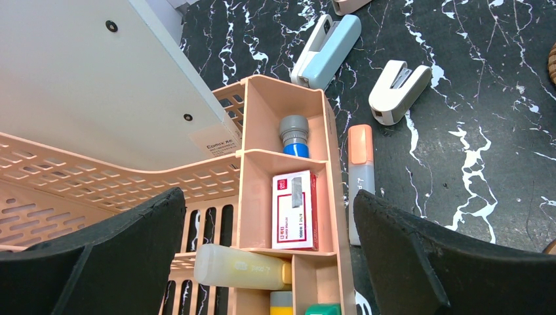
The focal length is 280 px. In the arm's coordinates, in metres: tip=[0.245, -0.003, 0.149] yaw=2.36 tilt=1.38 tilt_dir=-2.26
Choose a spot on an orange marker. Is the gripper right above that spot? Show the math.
Orange marker: pixel (360, 177)
Spot straight below the gripper: (327, 236)
Gap right in the image ≈ 0.033 m
Gap up in the image ≈ 0.054 m
Image right, in the arm's axes = (cos(yaw), sin(yaw)) = (cos(2.36), sin(2.36)) = (-0.710, 0.704)
Image up, in the arm's axes = (-sin(yaw), cos(yaw)) = (-0.704, -0.710)
Move = gap right × image right + gap up × image up = 0.033 × (-0.710, 0.704) + 0.054 × (-0.704, -0.710) = (-0.061, -0.015) m
Goal = tip + move = (0.245, -0.003) + (-0.061, -0.015) = (0.184, -0.018) m
Length of the move = √((-0.061)² + (-0.015)²) = 0.063 m
Lined up (within 0.02 m)? 0.063 ≥ 0.02, so no
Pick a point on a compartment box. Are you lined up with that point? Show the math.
Compartment box: pixel (252, 203)
Spot straight below the gripper: (327, 236)
Gap right in the image ≈ -0.048 m
Gap up in the image ≈ 0.023 m
Image right, in the arm's axes = (cos(yaw), sin(yaw)) = (cos(2.36), sin(2.36)) = (-0.710, 0.704)
Image up, in the arm's axes = (-sin(yaw), cos(yaw)) = (-0.704, -0.710)
Move = gap right × image right + gap up × image up = -0.048 × (-0.710, 0.704) + 0.023 × (-0.704, -0.710) = (0.018, -0.050) m
Goal = tip + move = (0.245, -0.003) + (0.018, -0.050) = (0.263, -0.053) m
Length of the move = √(0.018² + (-0.050)²) = 0.053 m
Lined up (within 0.02 m)? 0.053 ≥ 0.02, so no
